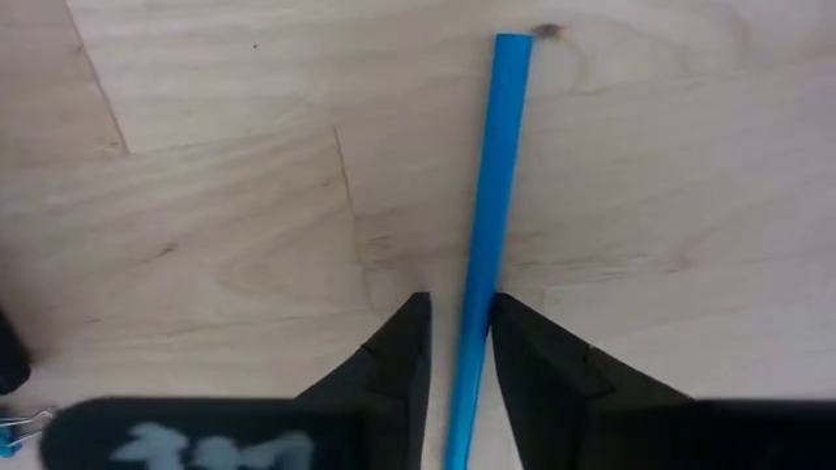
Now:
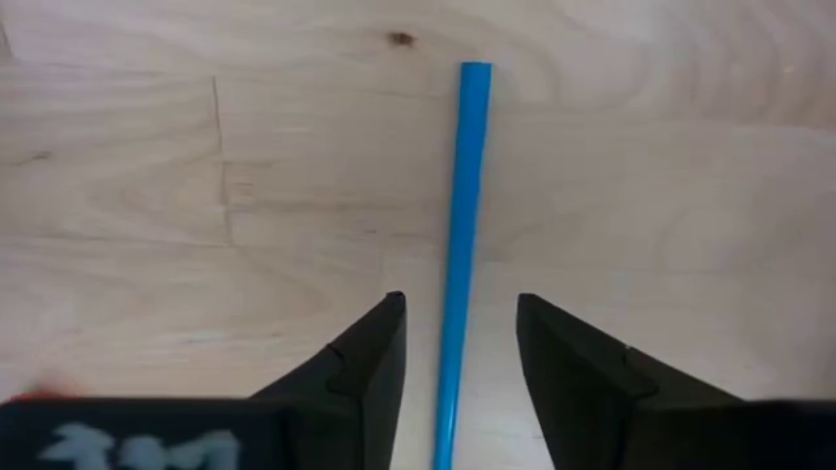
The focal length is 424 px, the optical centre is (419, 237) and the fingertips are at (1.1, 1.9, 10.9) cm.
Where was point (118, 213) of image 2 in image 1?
[250, 294]
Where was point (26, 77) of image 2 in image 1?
[143, 169]
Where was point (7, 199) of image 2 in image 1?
[139, 300]
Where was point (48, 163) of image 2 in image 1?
[176, 255]
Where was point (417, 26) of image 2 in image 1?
[564, 12]
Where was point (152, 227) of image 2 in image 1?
[286, 304]
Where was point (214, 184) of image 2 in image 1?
[348, 244]
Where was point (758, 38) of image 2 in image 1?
out of view
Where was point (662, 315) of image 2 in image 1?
out of view
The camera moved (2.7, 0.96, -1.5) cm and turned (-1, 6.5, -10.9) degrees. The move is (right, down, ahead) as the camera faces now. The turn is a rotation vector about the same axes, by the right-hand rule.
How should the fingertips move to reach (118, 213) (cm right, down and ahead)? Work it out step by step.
In image 1: (250, 294)
Lens distortion: small
Without the rotation = (250, 294) rotated by (1, -6.5, 10.9) degrees = (184, 250)
Shift in x = 184 − 118 = 66 px
Pixels from centre = 184 − 419 = -235 px
Depth = (focal length × move right − pixels from centre × move ahead) ÷ shift = (424 × 2.7 − (-235) × (-1.5)) ÷ 66 = (1144.8 − 352.5) ÷ 66 = 792.3 ÷ 66 = 12.0 cm
Right of the camera ≈ -8.7 cm
Down from the camera ≈ -0.7 cm
Offset = (right, down, depth) − fingertips = (-8.7, -0.7, 12.0) − (1.1, 1.9, 10.9) = (-9.8, -2.6, 1.1) cm
Is that point where the fingertips would close? no
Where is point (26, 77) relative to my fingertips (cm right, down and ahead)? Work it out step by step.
In image 1: (143, 169)
Lens distortion: small
Without the rotation = (143, 169) rotated by (1, -6.5, 10.9) degrees = (89, 95)
Shift in x = 89 − 26 = 63 px
Pixels from centre = 89 − 419 = -330 px
Depth = (focal length × move right − pixels from centre × move ahead) ÷ shift = (424 × 2.7 − (-330) × (-1.5)) ÷ 63 = (1144.8 − 495) ÷ 63 = 649.8 ÷ 63 = 10.3 cm
Right of the camera ≈ -9.7 cm
Down from the camera ≈ -3.9 cm
Offset = (right, down, depth) − fingertips = (-9.7, -3.9, 10.3) − (1.1, 1.9, 10.9) = (-10.8, -5.8, -0.6) cm
Is that point where the fingertips would close? no
